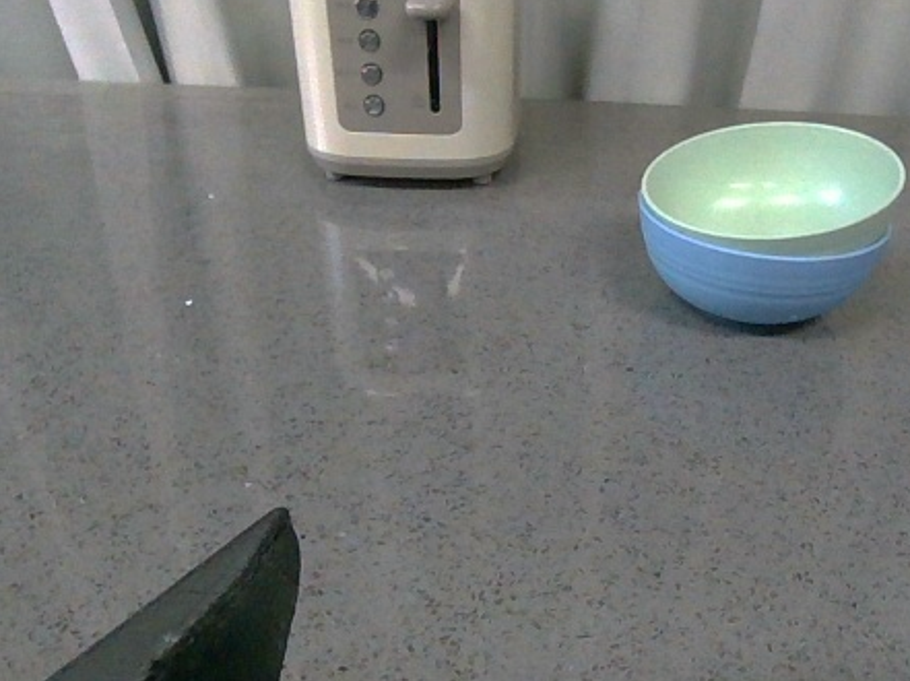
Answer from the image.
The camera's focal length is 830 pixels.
Input: Please say if the green bowl near (770, 186) is on the left or right of the tool.
Output: right
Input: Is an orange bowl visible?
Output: no
Input: Locate a blue bowl with one point.
Output: (762, 273)
